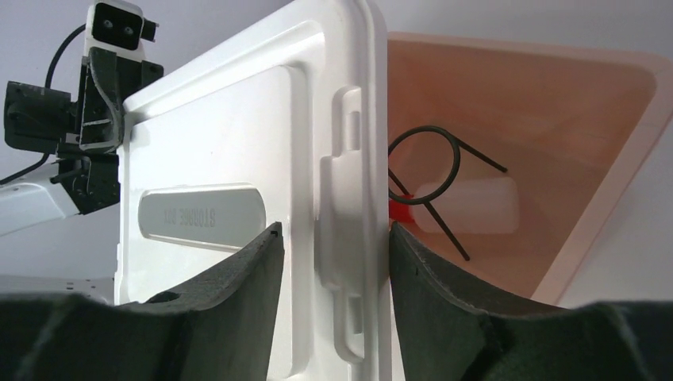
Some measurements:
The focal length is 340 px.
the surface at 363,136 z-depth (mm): 130
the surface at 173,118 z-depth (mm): 240
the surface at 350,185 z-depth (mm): 131
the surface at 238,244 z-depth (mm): 183
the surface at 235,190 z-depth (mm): 185
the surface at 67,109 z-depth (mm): 370
